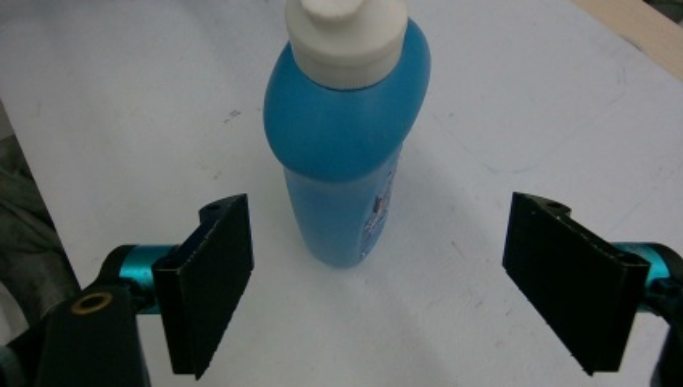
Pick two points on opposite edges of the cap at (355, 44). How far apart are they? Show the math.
True span ≈ 2.9 cm
Edges: (292, 44), (401, 44)
Span in the image = 401 − 292 = 109 px
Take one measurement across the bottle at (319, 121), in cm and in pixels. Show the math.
True span ≈ 4.6 cm
Edges: (265, 109), (402, 140)
Span in the image = √((402 − 265)² + (140 − 109)²) = 140 px
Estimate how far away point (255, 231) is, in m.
0.26
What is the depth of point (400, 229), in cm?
26.4
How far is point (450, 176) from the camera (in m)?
0.28
